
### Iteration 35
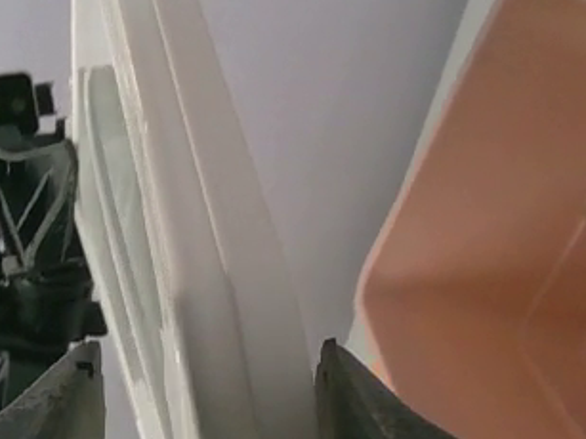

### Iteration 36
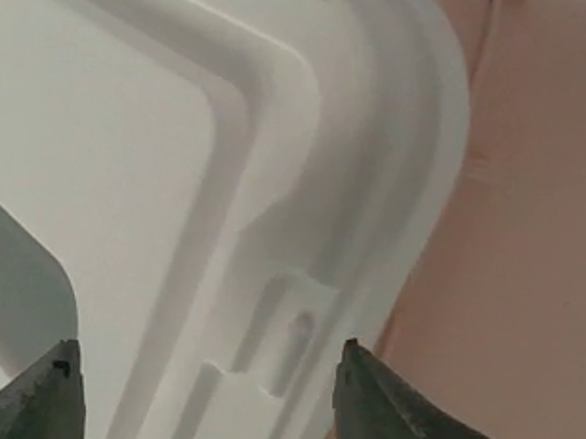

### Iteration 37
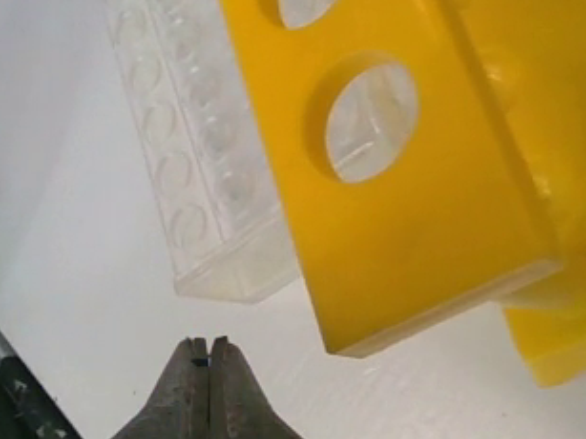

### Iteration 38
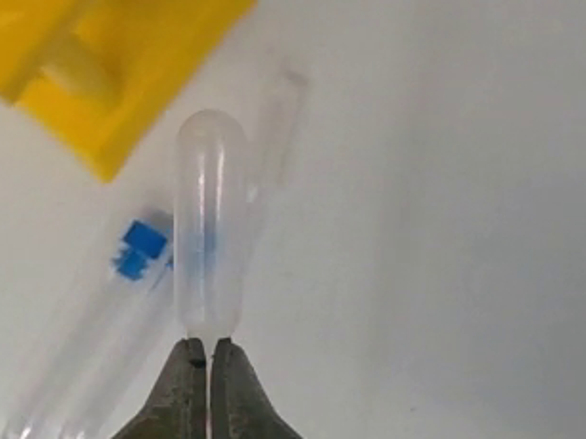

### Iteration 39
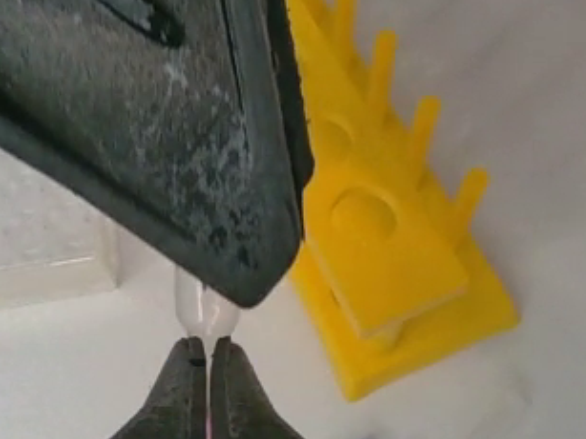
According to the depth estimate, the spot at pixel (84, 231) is 364 millimeters from the camera.
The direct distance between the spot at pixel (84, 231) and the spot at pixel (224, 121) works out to 275 millimeters.
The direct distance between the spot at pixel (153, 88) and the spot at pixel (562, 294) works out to 285 millimeters.
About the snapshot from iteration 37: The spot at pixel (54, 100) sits 347 millimeters from the camera.
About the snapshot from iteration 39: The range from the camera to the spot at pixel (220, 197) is 106 millimeters.
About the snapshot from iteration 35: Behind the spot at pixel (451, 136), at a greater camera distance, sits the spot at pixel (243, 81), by 456 millimeters.
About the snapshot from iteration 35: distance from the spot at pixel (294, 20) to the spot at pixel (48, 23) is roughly 267 millimeters
